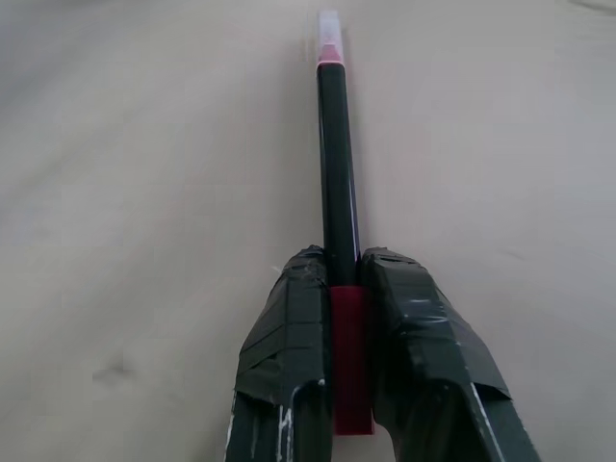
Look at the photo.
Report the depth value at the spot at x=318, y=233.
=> ~10.5 centimeters
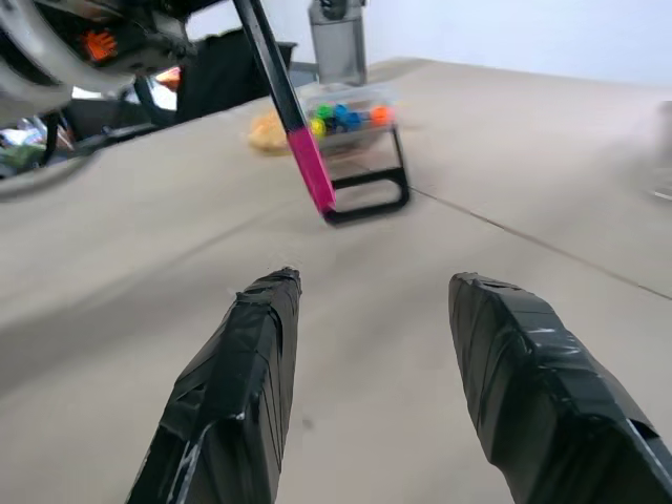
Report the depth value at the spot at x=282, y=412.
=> ~7.6 centimeters
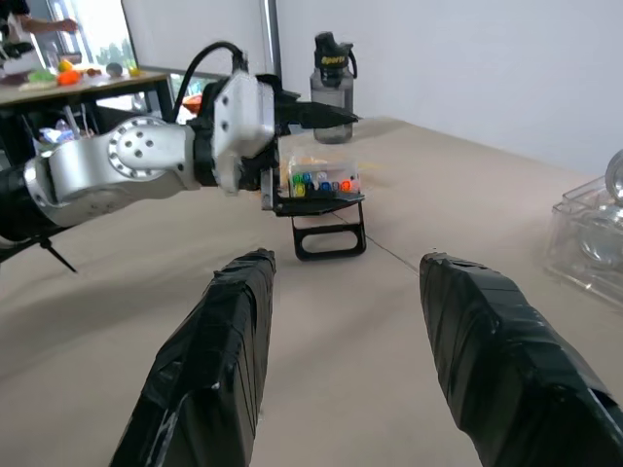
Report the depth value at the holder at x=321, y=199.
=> ~35.6 centimeters
